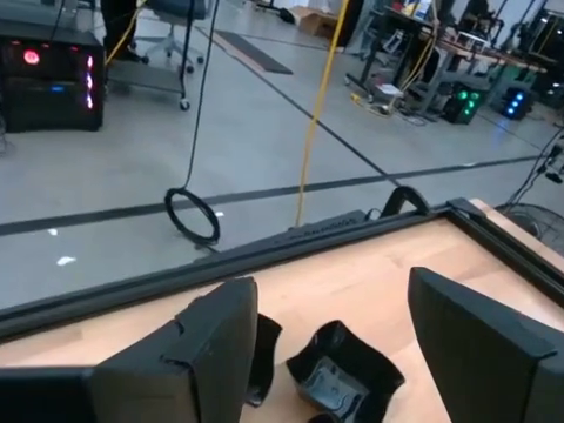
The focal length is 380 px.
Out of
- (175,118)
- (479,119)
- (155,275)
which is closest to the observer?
(155,275)

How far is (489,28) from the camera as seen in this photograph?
445.2 centimetres

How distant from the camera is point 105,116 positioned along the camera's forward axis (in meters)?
2.401

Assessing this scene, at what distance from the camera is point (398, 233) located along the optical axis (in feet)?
2.005

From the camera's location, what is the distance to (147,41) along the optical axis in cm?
359.4

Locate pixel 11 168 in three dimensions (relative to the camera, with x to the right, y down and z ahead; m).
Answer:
(-1.235, -0.195, 1.763)

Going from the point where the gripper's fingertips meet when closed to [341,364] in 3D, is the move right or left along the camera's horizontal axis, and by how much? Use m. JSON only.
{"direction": "right", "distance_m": 0.043}

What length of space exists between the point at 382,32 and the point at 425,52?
0.532m

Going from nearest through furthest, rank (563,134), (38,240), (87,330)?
(87,330)
(563,134)
(38,240)

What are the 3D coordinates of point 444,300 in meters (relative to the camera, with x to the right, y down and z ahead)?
(0.036, 0.020, 0.082)

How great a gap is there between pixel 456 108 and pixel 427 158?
162.9 cm

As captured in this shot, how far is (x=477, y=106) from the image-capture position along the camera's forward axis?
4.677 meters

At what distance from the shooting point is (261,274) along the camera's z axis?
451 mm

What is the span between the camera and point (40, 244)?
146.7cm

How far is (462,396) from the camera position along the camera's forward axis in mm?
77

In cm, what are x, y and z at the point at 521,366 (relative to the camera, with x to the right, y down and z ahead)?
(3.8, 2.5, 5.9)

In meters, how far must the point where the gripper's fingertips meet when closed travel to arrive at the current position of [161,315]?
0.302

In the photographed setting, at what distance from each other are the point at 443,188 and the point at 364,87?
1.998 meters

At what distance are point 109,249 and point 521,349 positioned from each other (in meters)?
1.657

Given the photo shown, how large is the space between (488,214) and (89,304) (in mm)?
736

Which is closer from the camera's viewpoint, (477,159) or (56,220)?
(56,220)

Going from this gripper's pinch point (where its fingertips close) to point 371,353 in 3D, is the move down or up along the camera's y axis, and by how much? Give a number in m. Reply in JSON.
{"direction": "down", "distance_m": 0.115}

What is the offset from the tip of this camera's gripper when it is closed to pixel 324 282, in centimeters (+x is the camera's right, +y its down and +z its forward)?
(4.0, 6.8, 36.1)

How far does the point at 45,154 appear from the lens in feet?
6.285

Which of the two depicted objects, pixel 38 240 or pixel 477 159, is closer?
pixel 38 240

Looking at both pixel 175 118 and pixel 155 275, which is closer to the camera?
pixel 155 275
